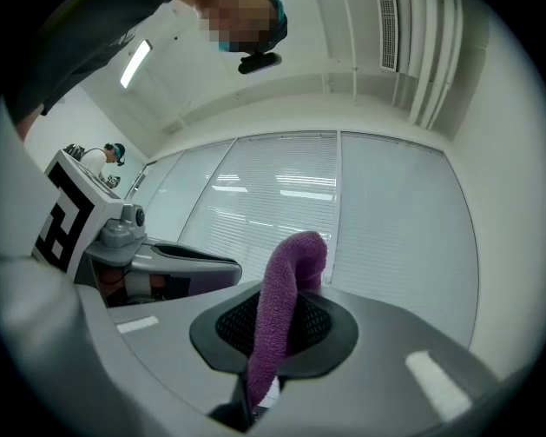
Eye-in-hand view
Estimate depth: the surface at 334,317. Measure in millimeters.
51mm.
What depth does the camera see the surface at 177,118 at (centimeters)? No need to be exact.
218cm.
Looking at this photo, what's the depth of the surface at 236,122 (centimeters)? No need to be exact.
154cm.
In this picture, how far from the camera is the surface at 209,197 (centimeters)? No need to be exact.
103cm.
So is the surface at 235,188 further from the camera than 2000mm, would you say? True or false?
False.
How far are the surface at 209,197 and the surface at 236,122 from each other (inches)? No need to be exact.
49in.
